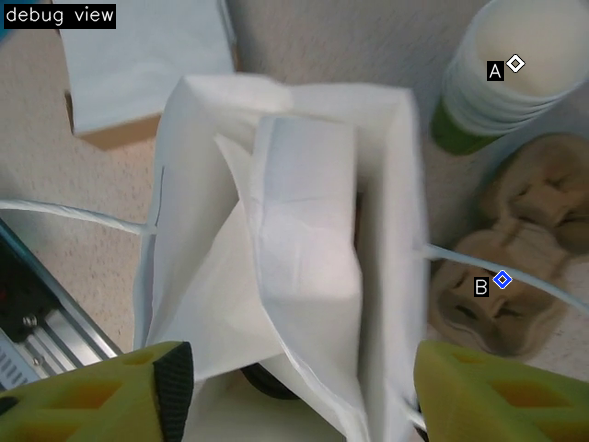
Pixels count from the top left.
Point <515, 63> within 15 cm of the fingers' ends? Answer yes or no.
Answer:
no
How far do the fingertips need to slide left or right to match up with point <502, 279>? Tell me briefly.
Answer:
19.8 cm to the right, more or less.
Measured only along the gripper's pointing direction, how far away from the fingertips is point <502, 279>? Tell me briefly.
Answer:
Looks like 22.1 cm.
